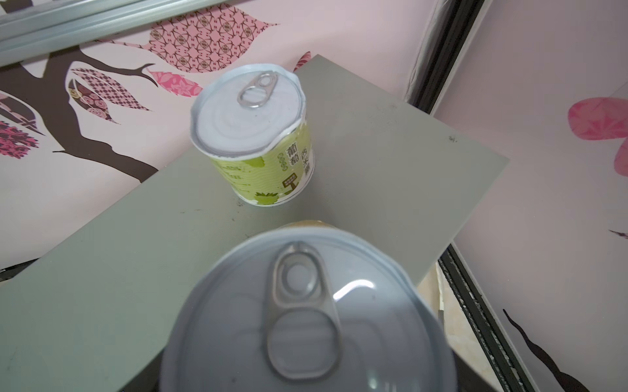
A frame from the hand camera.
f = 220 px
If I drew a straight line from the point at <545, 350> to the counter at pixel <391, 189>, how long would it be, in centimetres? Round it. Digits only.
45

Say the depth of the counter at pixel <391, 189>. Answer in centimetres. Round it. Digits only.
17

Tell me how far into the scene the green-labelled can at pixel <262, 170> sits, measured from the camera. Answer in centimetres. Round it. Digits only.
13

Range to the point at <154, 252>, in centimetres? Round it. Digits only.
17

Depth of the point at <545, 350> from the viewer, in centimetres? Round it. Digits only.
36

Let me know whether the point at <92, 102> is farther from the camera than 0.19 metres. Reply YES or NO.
YES

